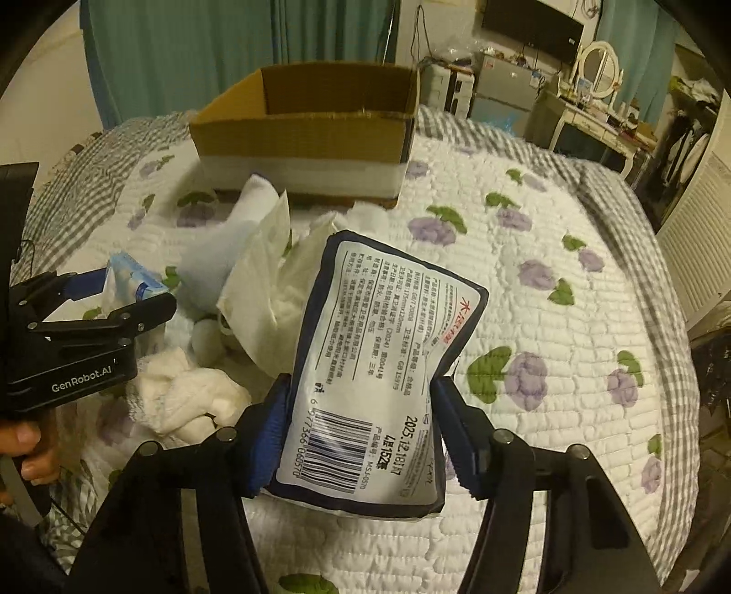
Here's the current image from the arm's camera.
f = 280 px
The spot at pixel (235, 470) has a depth from the camera of 2.4 inches.
The spot at pixel (379, 336) has a depth from the camera of 4.0 inches.
The spot at pixel (538, 391) has a depth from the camera of 7.2 inches.
The spot at pixel (207, 392) has a depth from the camera of 5.7 inches.
The spot at pixel (305, 431) has a depth from the camera of 3.6 inches.
